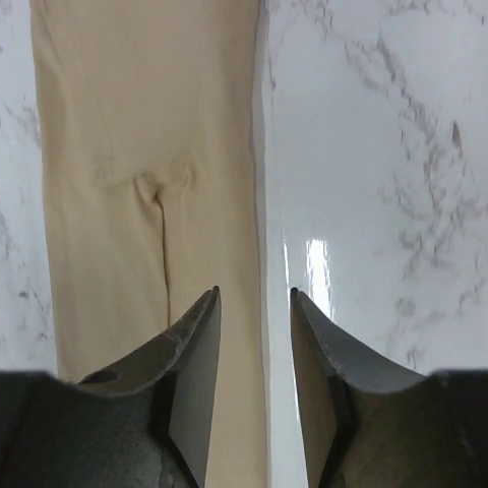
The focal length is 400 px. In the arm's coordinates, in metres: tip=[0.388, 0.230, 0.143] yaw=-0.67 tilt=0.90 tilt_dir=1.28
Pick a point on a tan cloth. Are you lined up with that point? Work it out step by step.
Tan cloth: at (110, 122)
Where the gripper would land if lowered straight down: (338, 266)
Offset right in the picture ≈ -0.196 m
Offset up in the picture ≈ 0.117 m
Picture right, in the arm's axes = (cos(yaw), sin(yaw)) = (cos(-0.67), sin(-0.67)) = (0.784, -0.621)
Picture up, in the arm's axes = (-sin(yaw), cos(yaw)) = (0.621, 0.784)
Move = offset right × picture right + offset up × picture up = -0.196 × (0.784, -0.621) + 0.117 × (0.621, 0.784) = (-0.081, 0.213) m
New position = tip + move = (0.388, 0.230) + (-0.081, 0.213) = (0.307, 0.443) m
Length of the move = √((-0.081)² + 0.213²) = 0.228 m
Lined up (within 0.02 m)? 0.228 ≥ 0.02, so no
